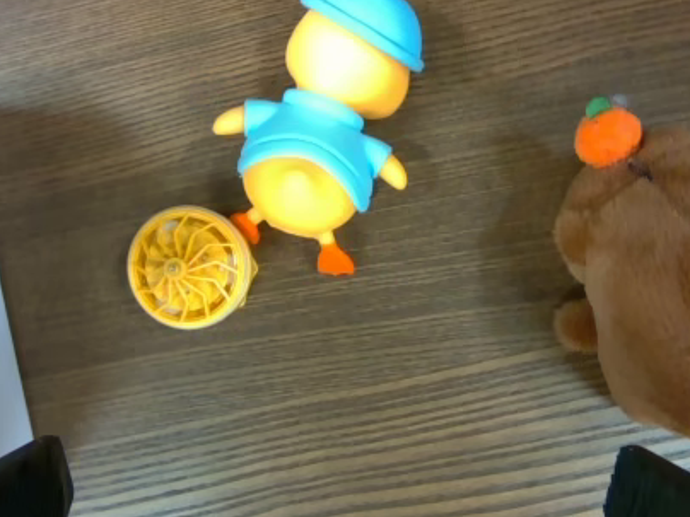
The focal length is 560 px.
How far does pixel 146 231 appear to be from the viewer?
23.0 cm

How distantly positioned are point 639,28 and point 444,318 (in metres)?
0.15

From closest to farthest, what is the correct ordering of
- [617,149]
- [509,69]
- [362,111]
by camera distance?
[617,149] → [362,111] → [509,69]

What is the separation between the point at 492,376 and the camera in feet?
0.81

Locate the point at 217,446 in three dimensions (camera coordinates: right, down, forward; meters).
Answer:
(-0.058, 0.086, 0.254)

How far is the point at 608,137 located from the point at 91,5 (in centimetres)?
23.3

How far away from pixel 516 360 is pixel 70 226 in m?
0.21

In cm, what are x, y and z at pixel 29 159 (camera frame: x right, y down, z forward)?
(-14.7, -4.6, 25.9)

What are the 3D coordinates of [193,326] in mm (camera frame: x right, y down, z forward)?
(-63, 28, 230)

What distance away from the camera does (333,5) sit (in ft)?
0.67

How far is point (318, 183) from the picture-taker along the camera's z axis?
0.662ft

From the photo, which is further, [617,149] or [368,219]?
[368,219]

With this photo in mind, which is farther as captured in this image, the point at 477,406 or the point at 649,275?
the point at 477,406

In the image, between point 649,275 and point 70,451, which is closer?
point 649,275

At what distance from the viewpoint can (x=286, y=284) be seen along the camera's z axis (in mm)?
251

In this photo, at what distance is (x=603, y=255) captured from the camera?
0.19 m

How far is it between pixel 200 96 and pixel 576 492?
0.806 feet

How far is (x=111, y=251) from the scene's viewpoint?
25.6 centimetres

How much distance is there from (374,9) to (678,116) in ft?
0.47

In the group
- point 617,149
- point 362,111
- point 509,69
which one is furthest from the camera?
point 509,69

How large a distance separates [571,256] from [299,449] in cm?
14.4

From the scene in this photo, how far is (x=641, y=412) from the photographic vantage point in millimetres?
208

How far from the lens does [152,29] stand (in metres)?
0.26
